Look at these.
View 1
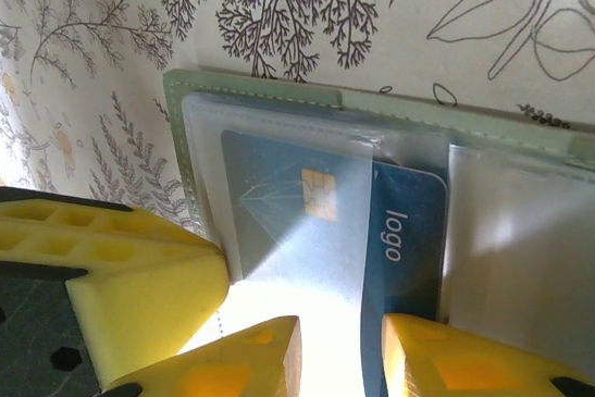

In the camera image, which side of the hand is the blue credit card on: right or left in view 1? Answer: Right.
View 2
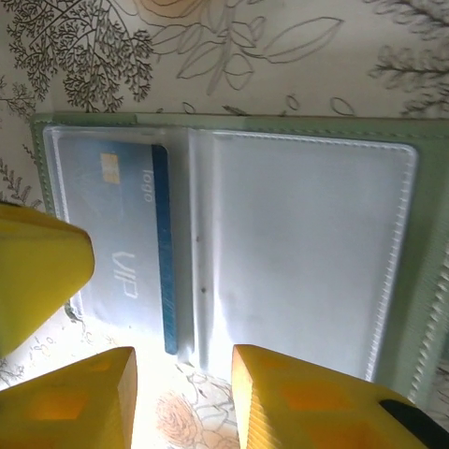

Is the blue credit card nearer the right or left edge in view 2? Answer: Left.
